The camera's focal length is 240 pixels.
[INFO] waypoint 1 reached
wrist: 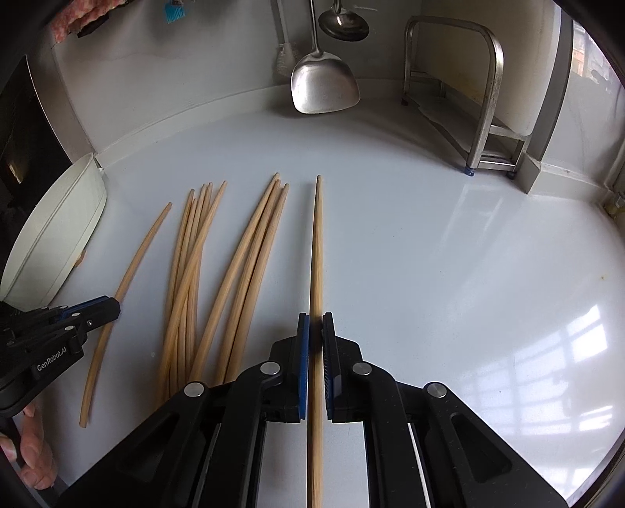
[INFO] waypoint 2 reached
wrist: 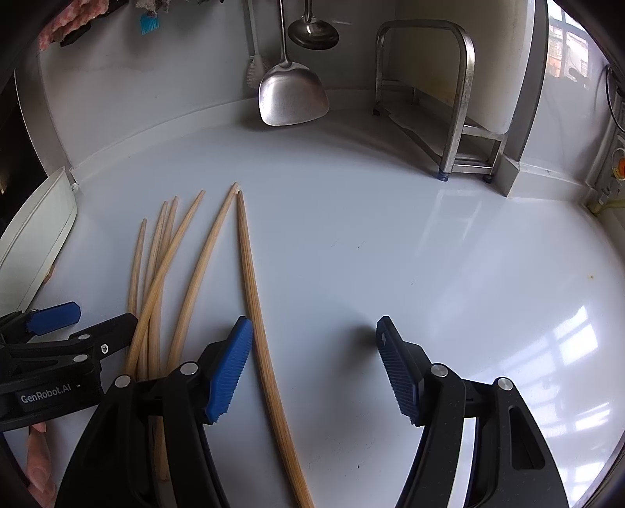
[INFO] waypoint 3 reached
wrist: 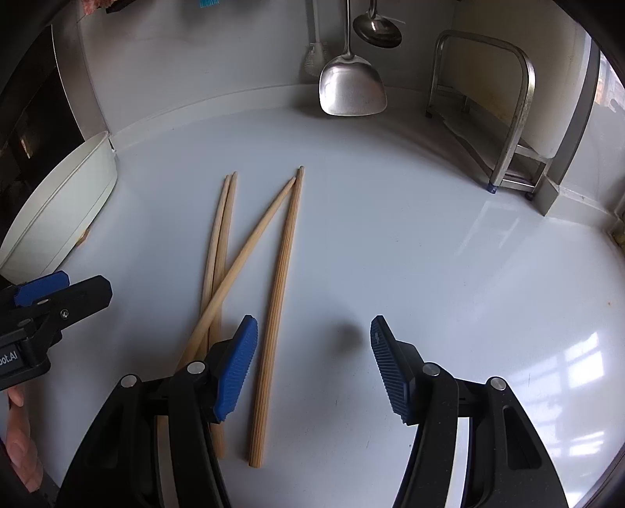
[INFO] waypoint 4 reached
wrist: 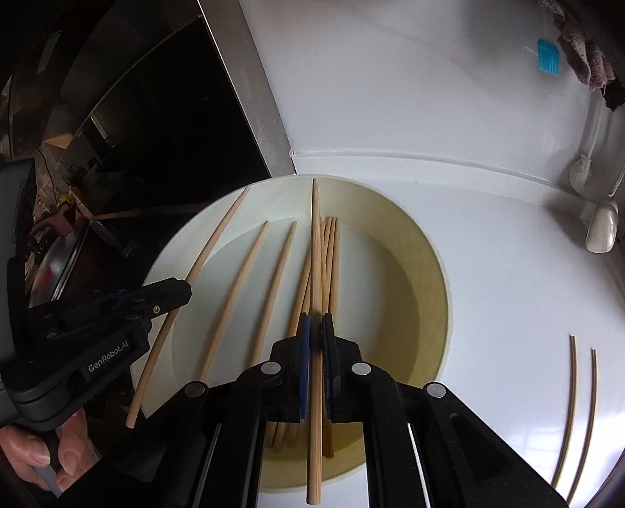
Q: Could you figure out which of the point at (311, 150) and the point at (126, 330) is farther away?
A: The point at (311, 150).
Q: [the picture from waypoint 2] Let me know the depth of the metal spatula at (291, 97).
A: Approximately 26.2 cm.
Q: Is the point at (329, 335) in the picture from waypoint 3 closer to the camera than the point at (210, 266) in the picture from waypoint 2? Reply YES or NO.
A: YES.
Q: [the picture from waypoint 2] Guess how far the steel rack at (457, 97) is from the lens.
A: Approximately 14.0 cm.
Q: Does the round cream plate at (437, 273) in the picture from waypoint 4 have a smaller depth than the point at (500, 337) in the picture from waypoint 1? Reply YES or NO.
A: NO.
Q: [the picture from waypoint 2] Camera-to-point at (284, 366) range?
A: Approximately 11.5 cm.
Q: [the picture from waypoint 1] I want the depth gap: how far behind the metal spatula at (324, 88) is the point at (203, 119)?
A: Approximately 8.3 cm.
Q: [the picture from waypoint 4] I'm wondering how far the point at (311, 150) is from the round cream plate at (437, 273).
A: Approximately 27.9 cm.
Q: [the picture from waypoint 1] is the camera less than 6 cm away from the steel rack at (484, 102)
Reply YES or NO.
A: NO.
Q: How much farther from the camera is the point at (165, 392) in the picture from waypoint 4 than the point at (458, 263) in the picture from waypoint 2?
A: 2.9 cm.
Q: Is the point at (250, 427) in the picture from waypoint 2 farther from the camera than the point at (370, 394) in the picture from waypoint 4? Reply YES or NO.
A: YES.
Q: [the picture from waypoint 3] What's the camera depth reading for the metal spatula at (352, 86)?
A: Approximately 25.3 cm.
